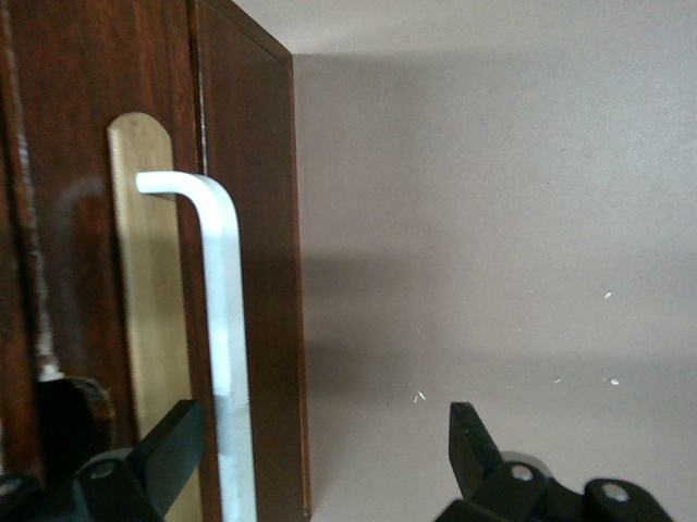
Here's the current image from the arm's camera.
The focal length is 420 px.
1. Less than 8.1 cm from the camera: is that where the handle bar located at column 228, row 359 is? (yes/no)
no
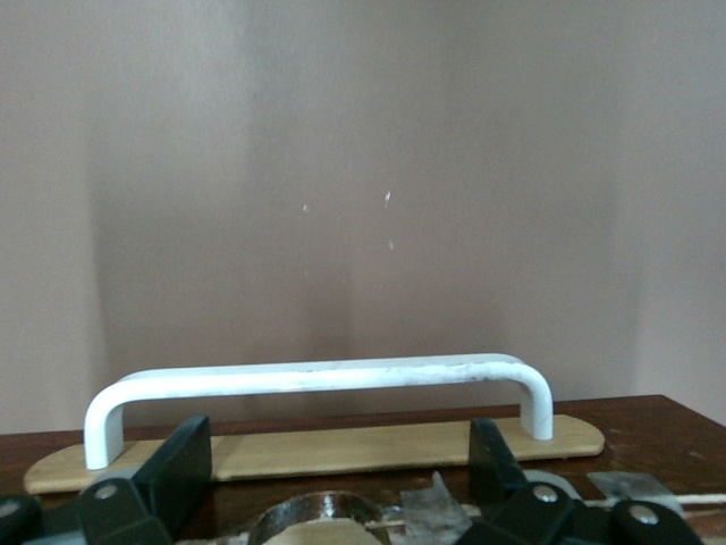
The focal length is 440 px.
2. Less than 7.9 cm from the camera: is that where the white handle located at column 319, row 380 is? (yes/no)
no
